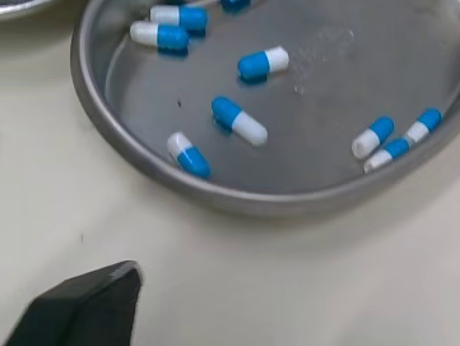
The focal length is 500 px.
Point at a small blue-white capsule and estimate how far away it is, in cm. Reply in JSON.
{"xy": [168, 37], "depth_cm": 18.0}
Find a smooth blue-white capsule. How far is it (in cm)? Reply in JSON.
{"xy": [256, 65], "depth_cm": 18.6}
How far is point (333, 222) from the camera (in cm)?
17.3
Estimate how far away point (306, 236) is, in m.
0.170
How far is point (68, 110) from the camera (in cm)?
17.2
